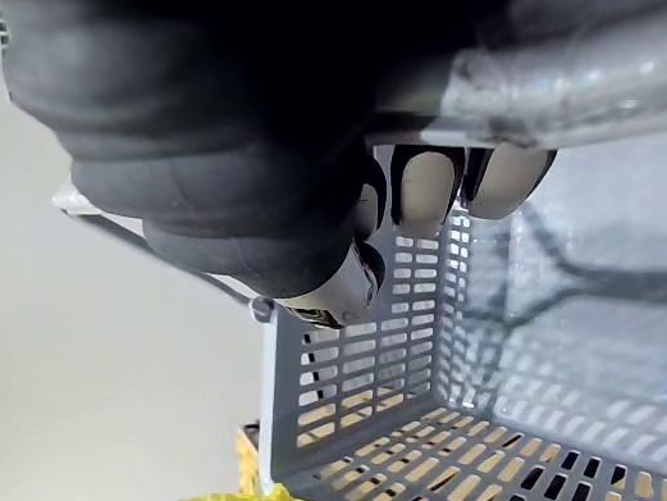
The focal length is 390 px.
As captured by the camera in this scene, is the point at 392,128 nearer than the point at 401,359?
Yes

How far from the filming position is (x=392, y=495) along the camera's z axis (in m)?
0.23

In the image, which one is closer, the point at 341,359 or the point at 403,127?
the point at 403,127

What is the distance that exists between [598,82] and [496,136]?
1.8 cm

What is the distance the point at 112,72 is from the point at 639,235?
326 millimetres

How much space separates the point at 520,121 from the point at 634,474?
0.29m

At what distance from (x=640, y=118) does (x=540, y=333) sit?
29.1cm

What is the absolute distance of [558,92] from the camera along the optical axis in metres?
0.06

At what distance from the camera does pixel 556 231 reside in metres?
0.30

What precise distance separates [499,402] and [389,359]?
0.11 metres

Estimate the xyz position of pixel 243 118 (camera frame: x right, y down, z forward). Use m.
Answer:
(-0.012, -0.018, 0.055)

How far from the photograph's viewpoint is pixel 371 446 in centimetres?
29.2

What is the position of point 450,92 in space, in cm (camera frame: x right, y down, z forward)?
(2.1, -2.9, 7.2)

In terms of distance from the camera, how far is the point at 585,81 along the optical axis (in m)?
0.06

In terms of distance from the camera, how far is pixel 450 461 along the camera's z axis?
0.27 m

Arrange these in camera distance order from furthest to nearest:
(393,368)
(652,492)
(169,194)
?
(393,368)
(652,492)
(169,194)

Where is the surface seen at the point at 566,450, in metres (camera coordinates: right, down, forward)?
(0.176, 0.150, 0.272)

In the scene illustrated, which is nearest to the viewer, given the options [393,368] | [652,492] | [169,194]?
[169,194]

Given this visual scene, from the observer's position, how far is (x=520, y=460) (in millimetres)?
266

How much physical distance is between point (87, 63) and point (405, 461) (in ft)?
0.97

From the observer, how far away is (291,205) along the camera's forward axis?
0.07m

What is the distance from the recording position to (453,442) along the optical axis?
0.29 meters
